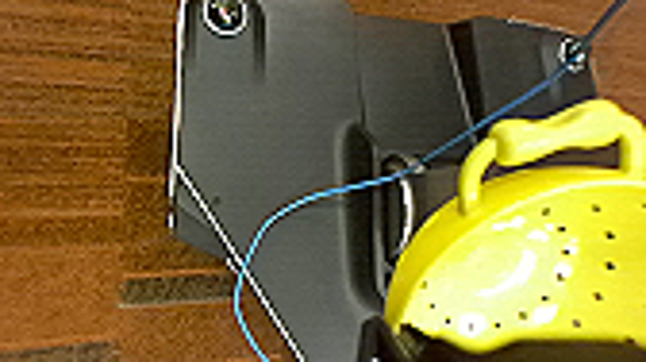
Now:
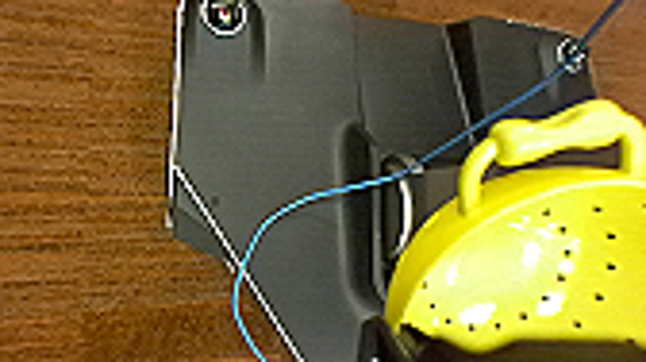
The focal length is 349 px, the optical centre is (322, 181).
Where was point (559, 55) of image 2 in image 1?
[561, 55]
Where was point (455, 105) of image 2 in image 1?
[456, 105]
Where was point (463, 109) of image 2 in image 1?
[463, 108]
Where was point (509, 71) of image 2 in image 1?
[510, 71]
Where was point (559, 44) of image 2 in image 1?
[559, 44]
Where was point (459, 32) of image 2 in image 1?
[460, 32]
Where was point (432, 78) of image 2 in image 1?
[433, 79]
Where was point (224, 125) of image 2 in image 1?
[228, 129]
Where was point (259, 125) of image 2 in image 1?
[262, 129]
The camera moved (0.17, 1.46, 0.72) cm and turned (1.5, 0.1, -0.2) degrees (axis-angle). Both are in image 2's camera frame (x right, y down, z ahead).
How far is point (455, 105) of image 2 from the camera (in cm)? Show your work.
Match in image 1: (456, 105)
Lens distortion: small
Without the rotation = (456, 105) rotated by (-1.5, -0.1, 0.2) degrees = (455, 115)
Shift in y = 115 - 105 = 10 px
Pixels from centre = 115 - 181 = -66 px
Depth = (focal length × move down - pixels from centre × move ahead) / shift = (349 × 1.46 - (-66) × 0.72) / 10 = (509.54 - (-47.52)) / 10 = 557.06 / 10 = 55.7 cm
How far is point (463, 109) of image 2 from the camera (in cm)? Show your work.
Match in image 1: (463, 108)
Lens distortion: small
Without the rotation = (463, 108) rotated by (-1.5, -0.1, 0.2) degrees = (462, 118)
Shift in y = 118 - 109 = 9 px, too small to triangulate
Estimated depth ≈ 55.3 cm
